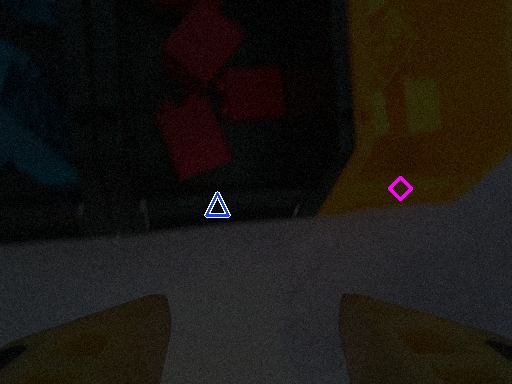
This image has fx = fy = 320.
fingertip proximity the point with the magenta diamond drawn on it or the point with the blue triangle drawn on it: the point with the blue triangle drawn on it
